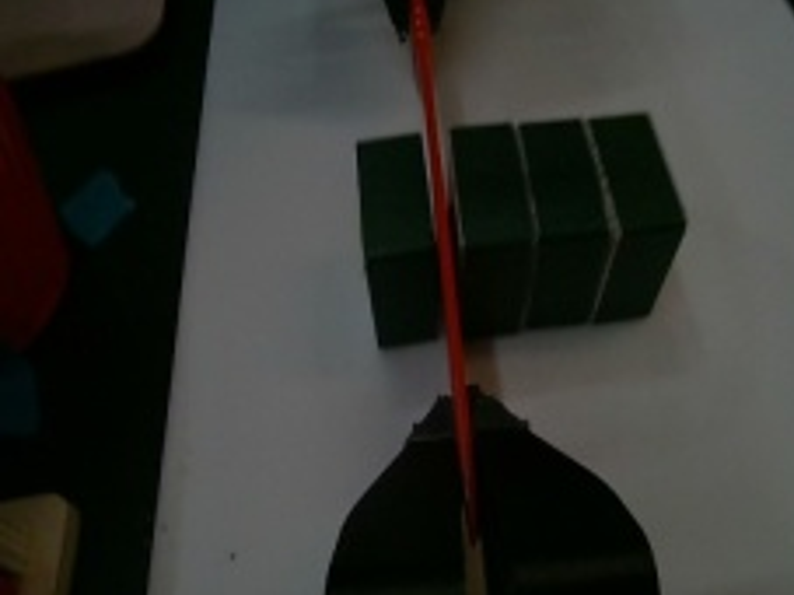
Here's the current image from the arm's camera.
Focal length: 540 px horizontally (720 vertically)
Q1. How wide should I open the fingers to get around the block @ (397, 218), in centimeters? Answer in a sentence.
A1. The block @ (397, 218) is approximately 1.8 cm in width.

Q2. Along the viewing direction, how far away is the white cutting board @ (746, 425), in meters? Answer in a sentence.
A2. The white cutting board @ (746, 425) appears at a camera distance of 0.161 m.

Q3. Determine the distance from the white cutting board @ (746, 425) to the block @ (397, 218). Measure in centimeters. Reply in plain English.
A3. Straight-line distance, the white cutting board @ (746, 425) to the block @ (397, 218): 11.3 cm.

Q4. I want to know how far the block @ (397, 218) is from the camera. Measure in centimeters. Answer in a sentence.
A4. The block @ (397, 218) has a depth from the camera of 14.9 cm.

